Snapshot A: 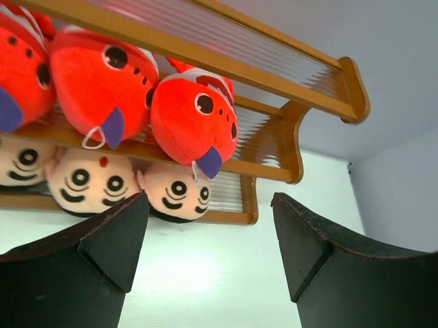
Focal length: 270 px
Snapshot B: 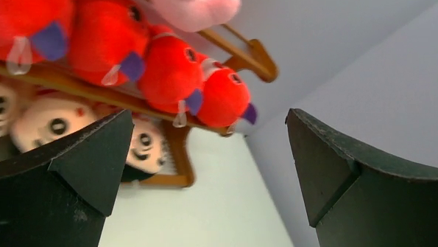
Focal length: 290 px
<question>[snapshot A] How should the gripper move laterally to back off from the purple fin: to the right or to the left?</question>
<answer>Right</answer>
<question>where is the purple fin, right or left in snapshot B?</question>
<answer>Left</answer>
